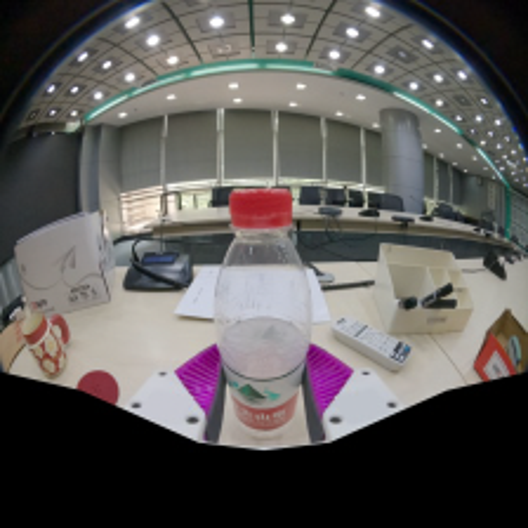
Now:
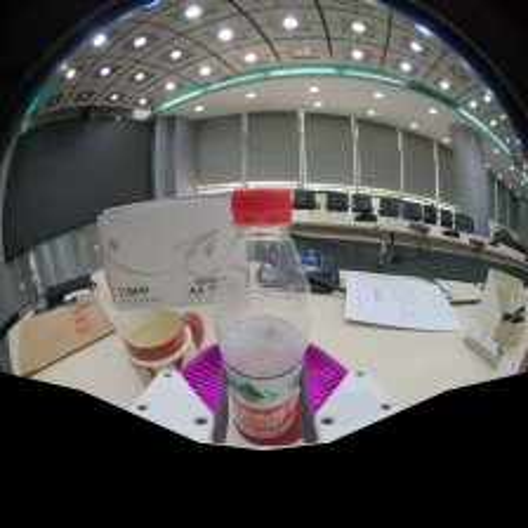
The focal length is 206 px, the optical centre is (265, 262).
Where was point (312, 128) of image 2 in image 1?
[231, 124]
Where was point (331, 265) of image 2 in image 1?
[185, 262]
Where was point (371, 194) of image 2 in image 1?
[291, 184]
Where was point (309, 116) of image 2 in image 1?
[229, 113]
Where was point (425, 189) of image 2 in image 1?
[350, 174]
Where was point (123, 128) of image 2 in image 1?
[56, 142]
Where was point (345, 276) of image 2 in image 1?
[197, 272]
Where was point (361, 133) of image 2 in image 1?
[282, 125]
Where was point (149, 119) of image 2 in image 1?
[78, 130]
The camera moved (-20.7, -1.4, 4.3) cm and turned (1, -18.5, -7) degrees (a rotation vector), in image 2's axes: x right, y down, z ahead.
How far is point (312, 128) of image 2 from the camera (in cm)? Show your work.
In image 1: (231, 124)
Lens distortion: too large to triangulate
Depth by eye ≈ 418.9 cm
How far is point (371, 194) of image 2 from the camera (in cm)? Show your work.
In image 1: (291, 184)
Lens distortion: too large to triangulate
Depth by eye ≈ 456.9 cm
